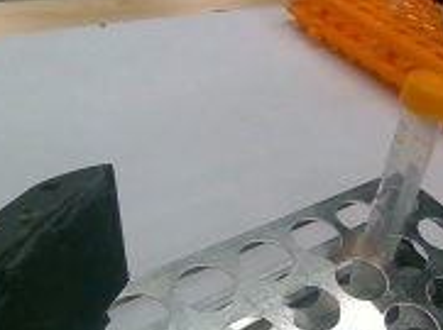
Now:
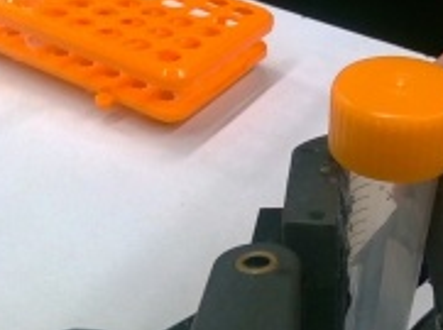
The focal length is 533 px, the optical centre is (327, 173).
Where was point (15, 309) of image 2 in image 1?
hidden
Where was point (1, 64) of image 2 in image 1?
[339, 60]
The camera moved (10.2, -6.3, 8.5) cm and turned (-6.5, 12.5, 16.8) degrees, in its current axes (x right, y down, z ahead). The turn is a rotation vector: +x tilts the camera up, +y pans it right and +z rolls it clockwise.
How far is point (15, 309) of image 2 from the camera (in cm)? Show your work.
Same point in image 1: hidden, so can't triangulate
Estimated depth ≈ 23.5 cm
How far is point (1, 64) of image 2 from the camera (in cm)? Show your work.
Same point in image 1: (339, 60)
Lens distortion: small
Without the rotation = (339, 60) rotated by (6.5, -12.5, -16.8) degrees = (177, 11)
Parallax in x = 177 - 1 = 176 px
Pixels from centre = 177 - 327 = -150 px
Depth = (focal length * move right - pixels from centre * move ahead) / parallax = (533 * 10.2 - (-150) * 8.5) / 176 = (5436.6 - (-1275)) / 176 = 6711.6 / 176 = 38.1 cm
